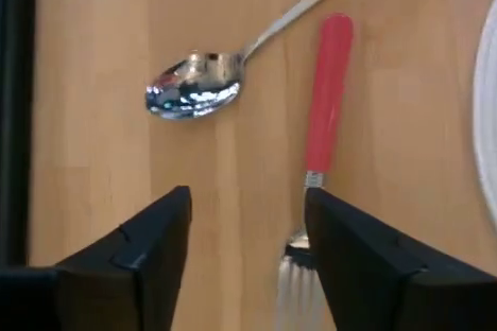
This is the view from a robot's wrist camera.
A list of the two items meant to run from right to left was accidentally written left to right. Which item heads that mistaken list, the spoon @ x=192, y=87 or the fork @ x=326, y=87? The spoon.
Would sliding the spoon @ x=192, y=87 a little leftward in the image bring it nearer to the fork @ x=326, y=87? No.
